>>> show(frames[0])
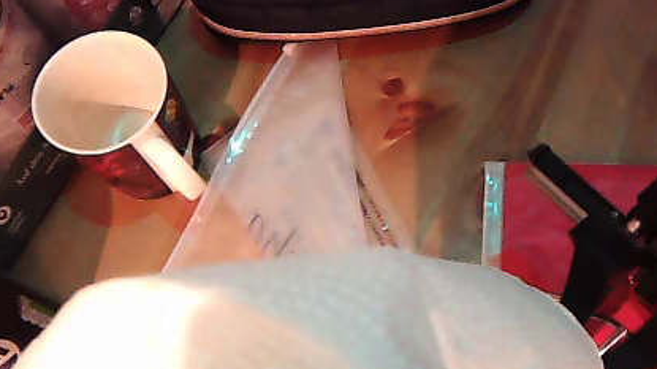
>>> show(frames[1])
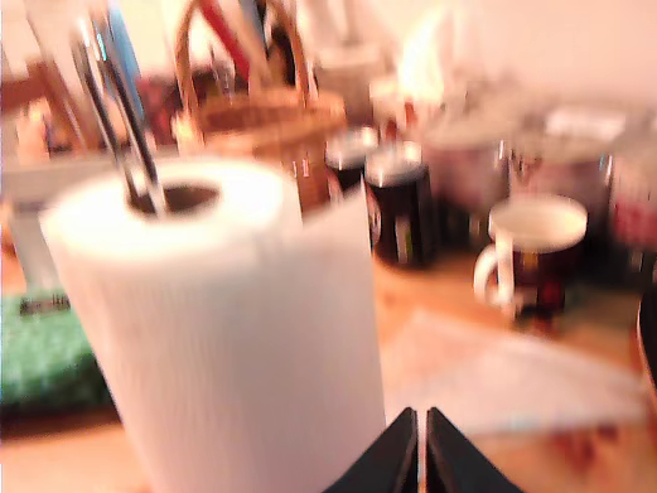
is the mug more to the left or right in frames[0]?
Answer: Left
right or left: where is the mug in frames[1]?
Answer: Right
